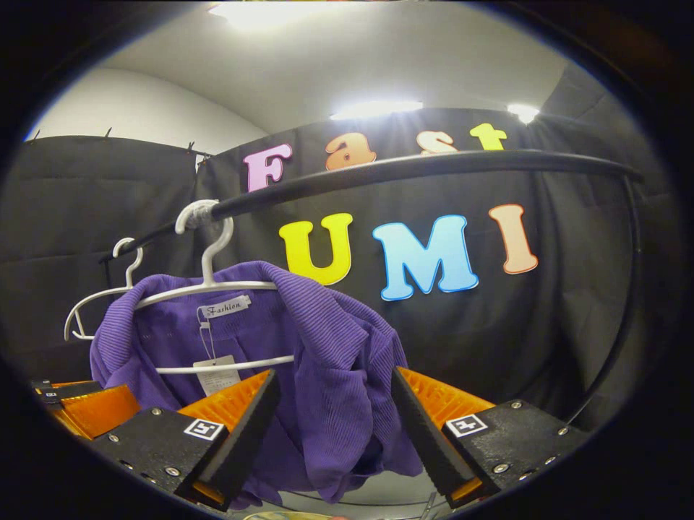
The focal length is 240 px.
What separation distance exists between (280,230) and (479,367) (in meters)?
1.178

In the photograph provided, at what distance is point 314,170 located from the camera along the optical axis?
1.095 metres

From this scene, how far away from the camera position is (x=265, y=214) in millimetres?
1111

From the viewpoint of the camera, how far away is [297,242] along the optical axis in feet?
3.482

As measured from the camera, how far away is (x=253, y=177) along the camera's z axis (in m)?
1.144

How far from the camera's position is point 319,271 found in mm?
1018

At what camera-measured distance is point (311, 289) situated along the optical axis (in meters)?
0.226

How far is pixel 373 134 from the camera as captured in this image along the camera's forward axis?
1041 millimetres

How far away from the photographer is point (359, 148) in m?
1.050

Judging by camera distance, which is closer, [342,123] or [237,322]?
[237,322]

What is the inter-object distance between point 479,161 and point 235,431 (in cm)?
24.6

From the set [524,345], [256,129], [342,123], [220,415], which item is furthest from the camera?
[256,129]

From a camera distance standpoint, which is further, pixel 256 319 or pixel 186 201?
pixel 186 201

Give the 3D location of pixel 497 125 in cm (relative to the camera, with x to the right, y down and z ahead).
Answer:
(84.4, -84.8, 87.7)

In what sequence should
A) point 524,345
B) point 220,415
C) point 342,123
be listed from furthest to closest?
point 342,123 > point 524,345 > point 220,415

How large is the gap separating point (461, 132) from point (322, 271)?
1080mm

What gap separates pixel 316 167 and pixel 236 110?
8.380 feet

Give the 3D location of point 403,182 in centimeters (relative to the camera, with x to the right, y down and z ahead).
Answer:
(26.0, -39.9, 97.8)

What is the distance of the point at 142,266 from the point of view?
0.791 m

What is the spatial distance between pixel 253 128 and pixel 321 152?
2.602 m

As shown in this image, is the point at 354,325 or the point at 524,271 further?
the point at 524,271

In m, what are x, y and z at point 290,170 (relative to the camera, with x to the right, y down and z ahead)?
(-0.294, -0.544, 1.121)

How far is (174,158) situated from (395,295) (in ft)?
5.265
